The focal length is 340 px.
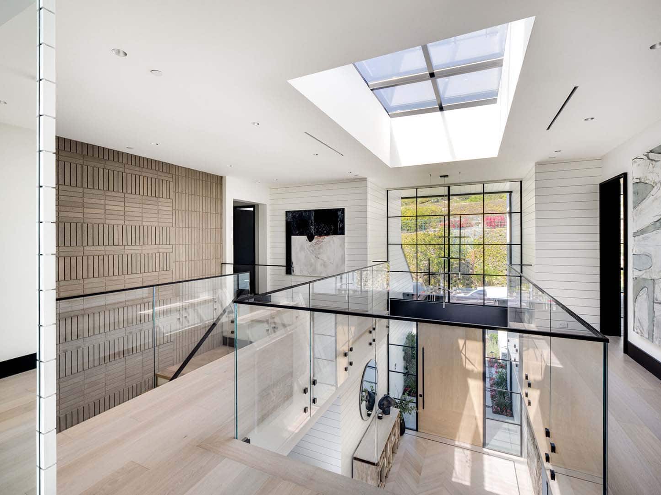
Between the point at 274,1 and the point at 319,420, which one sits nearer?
the point at 274,1

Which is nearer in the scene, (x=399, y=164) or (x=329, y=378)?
(x=329, y=378)

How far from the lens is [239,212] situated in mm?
10014

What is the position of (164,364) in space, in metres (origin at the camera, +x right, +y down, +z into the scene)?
(-2.46, 1.74, 5.06)

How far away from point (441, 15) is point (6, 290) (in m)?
3.06

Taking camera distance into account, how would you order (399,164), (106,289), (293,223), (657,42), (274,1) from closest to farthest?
(274,1) → (657,42) → (106,289) → (399,164) → (293,223)

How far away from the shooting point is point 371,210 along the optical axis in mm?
8725

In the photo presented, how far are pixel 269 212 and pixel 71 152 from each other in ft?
16.5

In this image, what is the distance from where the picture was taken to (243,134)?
5038mm

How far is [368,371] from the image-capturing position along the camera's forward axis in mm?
2819

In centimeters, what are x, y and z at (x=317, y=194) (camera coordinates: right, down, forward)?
(-36, -141, 908)

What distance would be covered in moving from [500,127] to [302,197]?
5.21 meters

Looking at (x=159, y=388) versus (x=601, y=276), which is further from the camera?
(x=601, y=276)

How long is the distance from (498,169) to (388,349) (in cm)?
610

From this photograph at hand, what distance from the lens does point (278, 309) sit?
301 centimetres

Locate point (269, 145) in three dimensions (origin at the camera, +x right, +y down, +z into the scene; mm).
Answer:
(-1002, -1676, 5607)

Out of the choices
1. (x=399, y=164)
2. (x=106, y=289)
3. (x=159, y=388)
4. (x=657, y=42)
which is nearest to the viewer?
(x=657, y=42)

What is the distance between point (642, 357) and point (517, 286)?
1.78m

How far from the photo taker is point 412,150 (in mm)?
6979

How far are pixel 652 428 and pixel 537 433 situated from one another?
88.3 inches

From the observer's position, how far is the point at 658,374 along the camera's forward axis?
171 inches

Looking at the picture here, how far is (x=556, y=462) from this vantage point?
193 cm

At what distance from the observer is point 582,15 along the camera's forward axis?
2.46 metres
